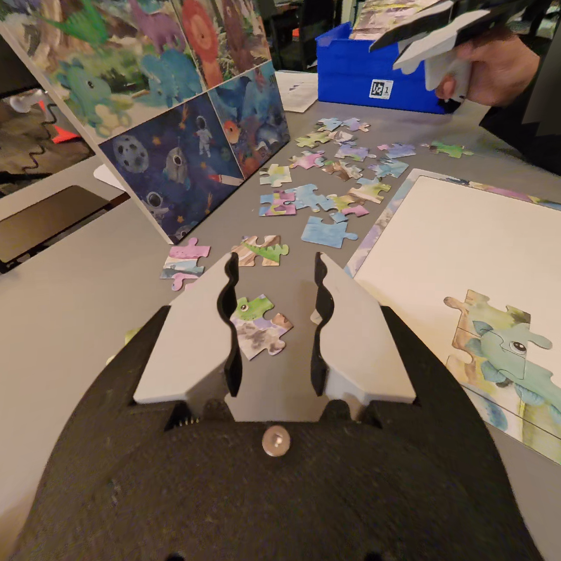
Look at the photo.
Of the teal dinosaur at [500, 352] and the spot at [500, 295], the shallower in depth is the teal dinosaur at [500, 352].
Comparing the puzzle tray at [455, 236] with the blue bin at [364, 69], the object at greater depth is the blue bin.
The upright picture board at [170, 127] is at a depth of 9.8 inches.
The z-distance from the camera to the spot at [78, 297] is 9.3 inches.
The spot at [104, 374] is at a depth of 2.6 inches.
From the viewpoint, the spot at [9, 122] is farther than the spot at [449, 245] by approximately 91.5 inches.
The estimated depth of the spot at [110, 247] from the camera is 11.0 inches.
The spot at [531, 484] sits 5.4 inches from the camera.
